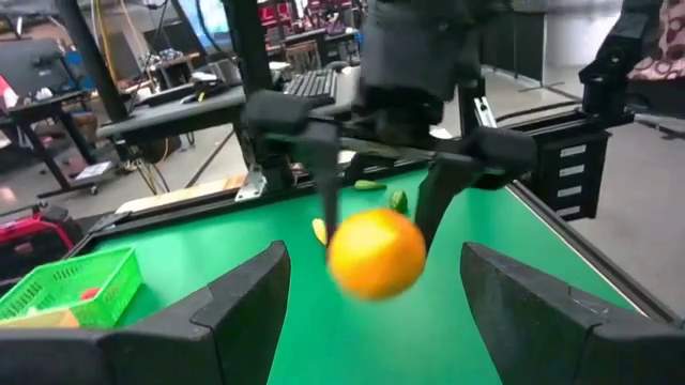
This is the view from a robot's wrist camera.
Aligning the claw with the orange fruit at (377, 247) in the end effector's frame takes 0.7 cm to the right and 3.6 cm down.
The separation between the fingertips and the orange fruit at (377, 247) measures 8.2 cm.
